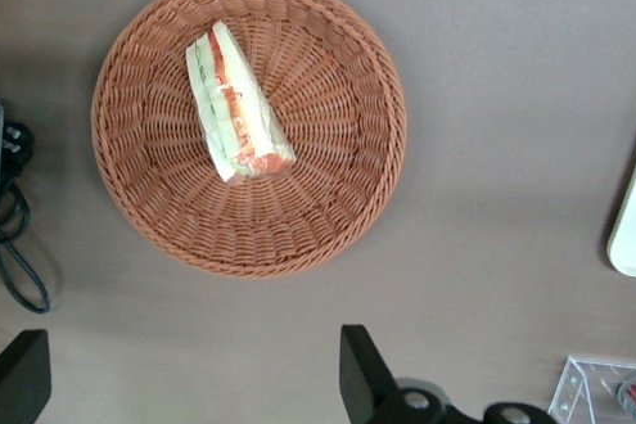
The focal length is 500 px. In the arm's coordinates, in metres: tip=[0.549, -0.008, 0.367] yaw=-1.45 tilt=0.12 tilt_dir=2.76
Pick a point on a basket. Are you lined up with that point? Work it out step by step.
Basket: at (351, 198)
Going straight down, the gripper lands at: (264, 148)
Gap right in the image ≈ 0.083 m
Gap up in the image ≈ -0.074 m
Image right, in the arm's axes = (cos(yaw), sin(yaw)) = (cos(-1.45), sin(-1.45)) = (0.121, -0.993)
Image up, in the arm's axes = (-sin(yaw), cos(yaw)) = (0.993, 0.121)
Move = gap right × image right + gap up × image up = 0.083 × (0.121, -0.993) + (-0.074) × (0.993, 0.121) = (-0.063, -0.091) m
New position = tip + move = (0.549, -0.008) + (-0.063, -0.091) = (0.486, -0.099) m
Distance to move = √((-0.063)² + (-0.091)²) = 0.111 m
Lined up (within 0.02 m)? 0.111 ≥ 0.02, so no
